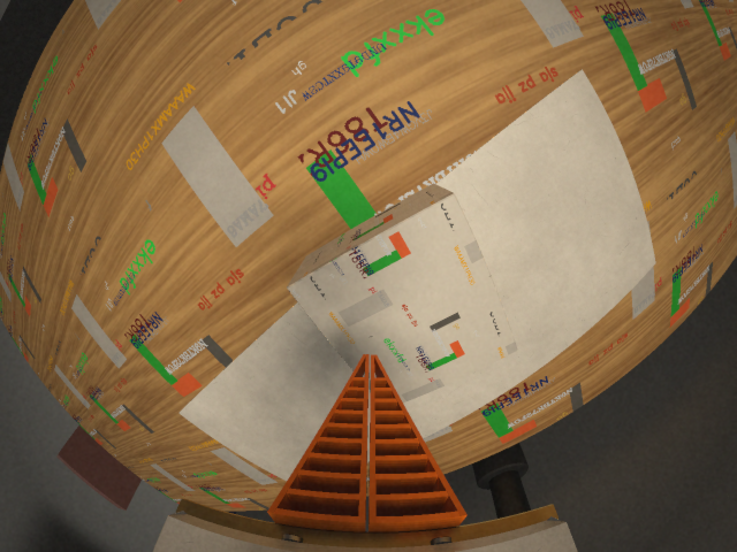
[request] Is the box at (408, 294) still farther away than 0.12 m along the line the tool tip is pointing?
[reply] no
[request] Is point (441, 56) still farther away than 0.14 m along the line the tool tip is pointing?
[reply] no
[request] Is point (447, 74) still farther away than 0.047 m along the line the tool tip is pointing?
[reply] yes
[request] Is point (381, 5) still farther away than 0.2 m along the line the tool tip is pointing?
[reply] no
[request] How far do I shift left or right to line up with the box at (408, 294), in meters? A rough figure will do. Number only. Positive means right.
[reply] 0.02
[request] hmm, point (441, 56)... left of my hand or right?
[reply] right
